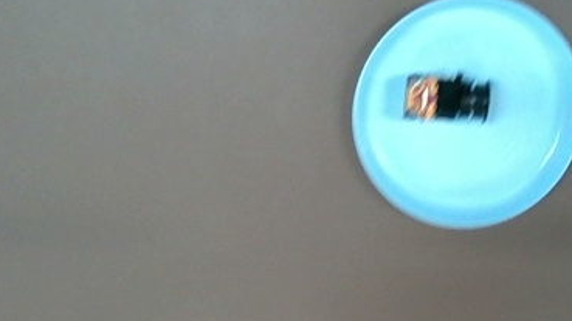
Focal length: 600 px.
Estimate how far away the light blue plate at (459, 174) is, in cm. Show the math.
Actual size: about 19.0 cm
Edge pixels: (384, 195), (554, 25)
Size in the image = sqrt((554 - 384)^2 + (195 - 25)^2) = 240 px
Distance from the camera = focal length * actual size / size in the image = 600 * 19.0 / 240 = 47.5 cm
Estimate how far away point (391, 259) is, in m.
0.552
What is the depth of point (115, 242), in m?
0.561
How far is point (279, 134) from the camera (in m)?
0.520
